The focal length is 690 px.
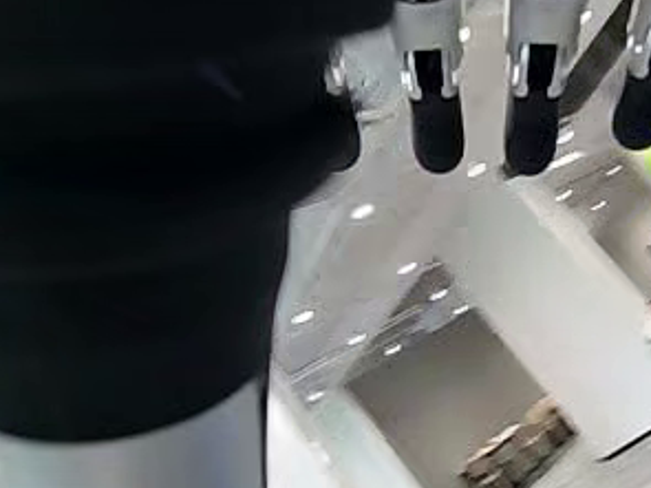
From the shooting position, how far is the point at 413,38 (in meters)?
0.154

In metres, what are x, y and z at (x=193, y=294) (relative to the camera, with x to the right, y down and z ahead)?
(-0.011, 0.004, 0.058)

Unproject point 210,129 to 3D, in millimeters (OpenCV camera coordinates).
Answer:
(-8, -8, 54)

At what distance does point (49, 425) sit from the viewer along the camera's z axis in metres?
0.064

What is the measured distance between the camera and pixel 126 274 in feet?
0.178

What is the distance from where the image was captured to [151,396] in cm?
6.3

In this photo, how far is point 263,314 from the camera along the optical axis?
0.238 feet

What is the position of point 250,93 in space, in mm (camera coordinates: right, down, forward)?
(-5, -11, 54)

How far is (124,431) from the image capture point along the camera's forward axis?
0.220 feet

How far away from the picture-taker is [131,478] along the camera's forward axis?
2.90 inches

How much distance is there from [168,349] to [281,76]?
25 millimetres

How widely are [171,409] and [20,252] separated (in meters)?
0.022

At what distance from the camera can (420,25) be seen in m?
0.147

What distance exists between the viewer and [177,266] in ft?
0.183
